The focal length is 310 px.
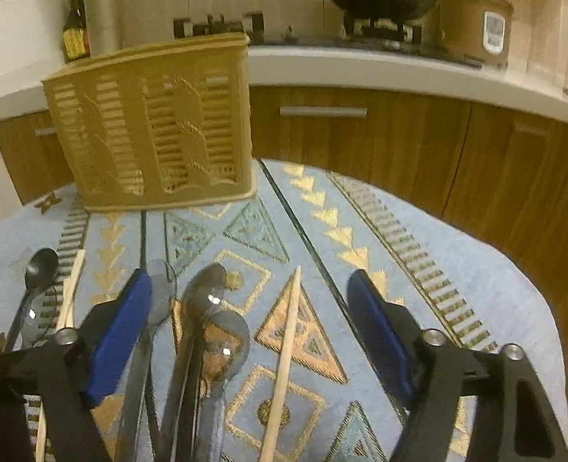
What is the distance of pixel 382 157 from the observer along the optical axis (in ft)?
1.78

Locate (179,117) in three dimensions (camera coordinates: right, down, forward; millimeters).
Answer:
(-84, -91, 227)

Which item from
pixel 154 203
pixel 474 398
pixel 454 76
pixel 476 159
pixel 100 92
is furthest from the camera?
pixel 476 159

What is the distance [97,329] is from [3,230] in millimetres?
328

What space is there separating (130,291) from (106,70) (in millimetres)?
192

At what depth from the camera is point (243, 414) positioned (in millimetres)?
148

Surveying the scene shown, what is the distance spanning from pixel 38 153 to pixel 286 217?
0.56 meters

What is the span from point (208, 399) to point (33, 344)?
0.14m

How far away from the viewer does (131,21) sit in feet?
2.55

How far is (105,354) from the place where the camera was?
0.07 m

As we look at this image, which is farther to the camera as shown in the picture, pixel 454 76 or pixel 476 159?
pixel 476 159

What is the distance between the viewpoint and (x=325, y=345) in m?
0.18

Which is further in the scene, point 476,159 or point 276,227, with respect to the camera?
point 476,159

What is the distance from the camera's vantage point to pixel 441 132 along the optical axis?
20.12 inches

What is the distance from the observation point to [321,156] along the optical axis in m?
0.53

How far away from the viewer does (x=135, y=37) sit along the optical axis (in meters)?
0.82

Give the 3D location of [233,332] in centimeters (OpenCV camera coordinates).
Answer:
(-3.1, 6.6, 18.8)

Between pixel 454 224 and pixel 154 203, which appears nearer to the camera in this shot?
pixel 154 203

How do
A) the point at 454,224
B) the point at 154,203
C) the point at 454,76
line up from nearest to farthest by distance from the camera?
the point at 154,203, the point at 454,76, the point at 454,224

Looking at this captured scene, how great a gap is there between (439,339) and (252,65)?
0.44 metres

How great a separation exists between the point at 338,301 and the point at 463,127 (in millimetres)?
498

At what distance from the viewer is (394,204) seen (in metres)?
0.29

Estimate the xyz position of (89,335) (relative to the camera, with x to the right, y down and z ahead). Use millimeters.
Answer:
(-51, 30, 68)
